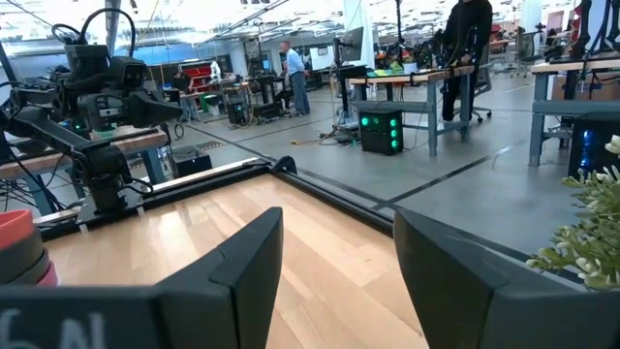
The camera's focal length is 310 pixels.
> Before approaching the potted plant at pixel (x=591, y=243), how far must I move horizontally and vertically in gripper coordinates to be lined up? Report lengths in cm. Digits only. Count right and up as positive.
14.1, -3.8
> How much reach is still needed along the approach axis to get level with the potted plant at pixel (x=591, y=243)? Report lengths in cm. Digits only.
4.6
